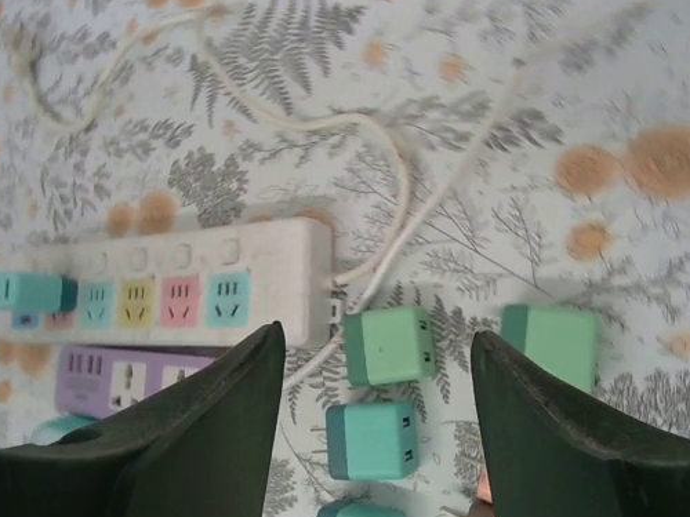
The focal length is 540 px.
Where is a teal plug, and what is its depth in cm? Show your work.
Location: (370, 437)
Opposite edges: (328, 443), (417, 439)
Size in pixels = sqrt((417 - 328)^2 + (443 - 439)^2) = 89 px
True size: about 5.0 cm
Distance = focal length * true size / size in pixels = 540 * 5.0 / 89 = 30.3 cm
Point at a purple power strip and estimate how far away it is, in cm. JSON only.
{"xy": [100, 382], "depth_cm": 38.6}
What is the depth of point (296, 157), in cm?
37.5
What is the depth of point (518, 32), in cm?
31.7
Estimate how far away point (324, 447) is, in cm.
33.6
